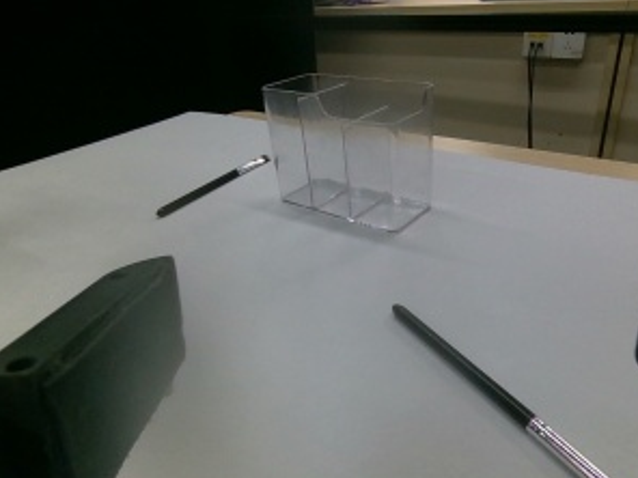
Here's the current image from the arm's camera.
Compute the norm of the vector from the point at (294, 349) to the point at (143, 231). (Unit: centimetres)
Roughly 21.1 cm.

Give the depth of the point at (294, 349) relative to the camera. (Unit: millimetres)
Roughly 256 mm.

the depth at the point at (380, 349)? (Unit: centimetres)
Roughly 24.7 cm.

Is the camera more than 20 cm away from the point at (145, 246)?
Yes.

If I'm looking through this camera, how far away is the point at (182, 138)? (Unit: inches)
Roughly 24.9 in.

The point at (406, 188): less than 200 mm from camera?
No.

